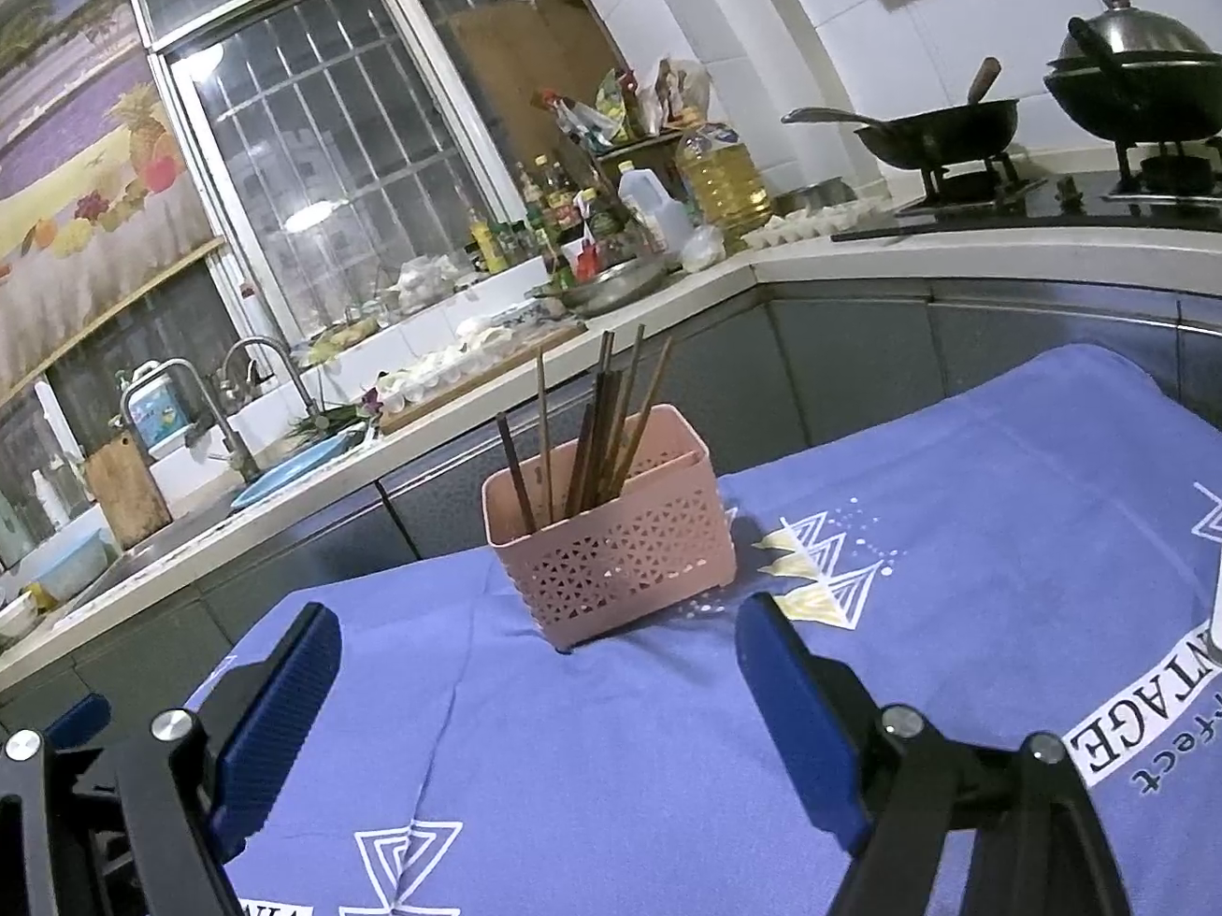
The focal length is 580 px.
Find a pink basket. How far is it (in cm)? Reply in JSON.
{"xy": [597, 569], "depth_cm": 39.6}
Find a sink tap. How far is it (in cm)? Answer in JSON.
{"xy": [244, 464], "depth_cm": 115.2}
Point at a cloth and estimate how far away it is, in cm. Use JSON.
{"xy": [510, 836], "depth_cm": 28.3}
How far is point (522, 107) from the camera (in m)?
1.364
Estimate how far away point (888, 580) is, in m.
0.326
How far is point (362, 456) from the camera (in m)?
0.865
